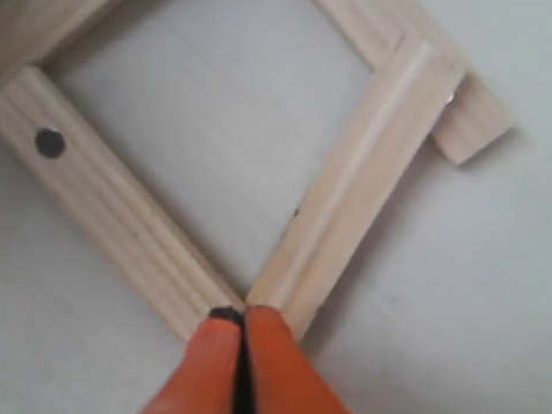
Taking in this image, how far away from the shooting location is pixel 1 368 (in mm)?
166

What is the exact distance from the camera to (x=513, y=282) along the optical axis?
16.0 centimetres

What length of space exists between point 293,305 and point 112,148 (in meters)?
0.065

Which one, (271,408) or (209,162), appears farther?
(209,162)

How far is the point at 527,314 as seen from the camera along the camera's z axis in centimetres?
16.2

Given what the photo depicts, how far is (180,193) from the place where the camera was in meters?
0.157

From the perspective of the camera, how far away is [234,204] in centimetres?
15.7

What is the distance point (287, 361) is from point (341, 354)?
74 millimetres

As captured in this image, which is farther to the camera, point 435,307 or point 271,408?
point 435,307

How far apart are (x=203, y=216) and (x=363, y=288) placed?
0.048 meters

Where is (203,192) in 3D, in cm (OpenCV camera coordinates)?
(-2.0, -0.4, 15.7)

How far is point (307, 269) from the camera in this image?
0.156 metres

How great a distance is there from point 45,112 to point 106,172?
0.023m

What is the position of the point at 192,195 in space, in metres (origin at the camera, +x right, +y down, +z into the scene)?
(-0.023, -0.003, 0.157)

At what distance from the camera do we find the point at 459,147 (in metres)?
0.152

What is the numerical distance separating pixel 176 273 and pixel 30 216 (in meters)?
0.044

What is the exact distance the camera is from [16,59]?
151 millimetres

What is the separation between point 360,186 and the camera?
0.149m

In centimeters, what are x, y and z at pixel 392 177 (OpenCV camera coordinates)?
(3.0, -0.8, 14.8)

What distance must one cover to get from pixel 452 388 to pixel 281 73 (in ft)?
0.326

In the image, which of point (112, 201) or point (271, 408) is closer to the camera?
point (271, 408)
